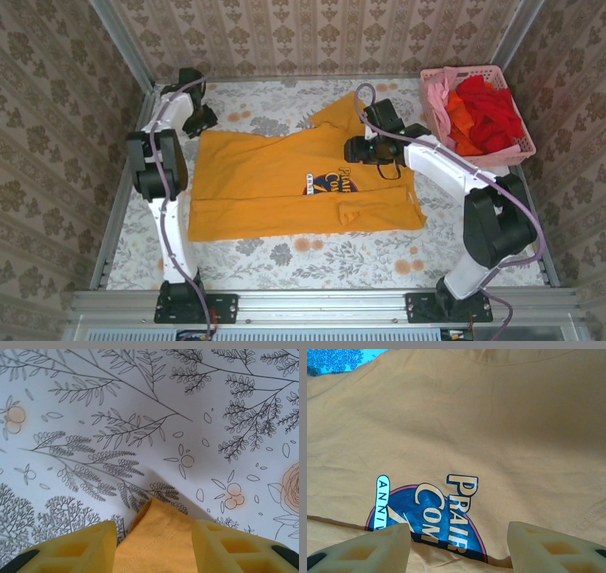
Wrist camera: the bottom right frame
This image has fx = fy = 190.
how much farther pixel (518, 393) is than pixel (362, 539):
117 mm
pixel (470, 388) vs pixel (565, 515) nearer:
pixel (565, 515)
the logo at pixel (427, 508) distance from lens:
216 mm
depth order pixel (461, 560) vs pixel (389, 371) - farther:
pixel (389, 371)
depth reading for pixel (475, 551):
198 mm
the logo at pixel (427, 508)–pixel (470, 388) distance:
144 mm
